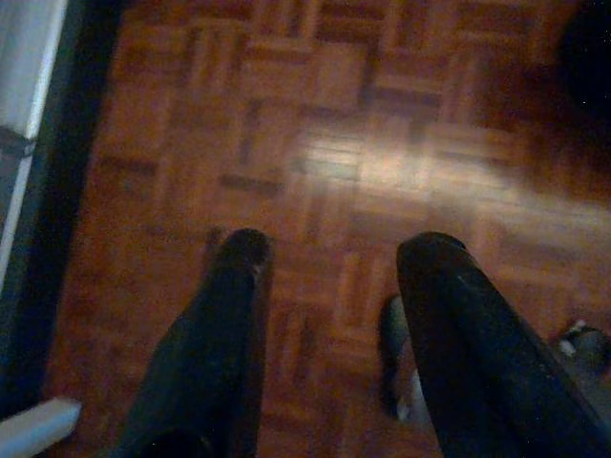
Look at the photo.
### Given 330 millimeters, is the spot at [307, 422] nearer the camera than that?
No

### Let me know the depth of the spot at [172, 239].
654 millimeters from the camera.

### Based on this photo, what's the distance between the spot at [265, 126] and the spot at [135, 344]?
~428 millimeters

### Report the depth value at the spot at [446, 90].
It's roughly 630 millimeters from the lens.

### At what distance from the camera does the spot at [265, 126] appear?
Close to 653 millimeters.

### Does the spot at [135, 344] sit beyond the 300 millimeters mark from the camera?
Yes

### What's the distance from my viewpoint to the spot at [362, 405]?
It's 613 millimeters away.

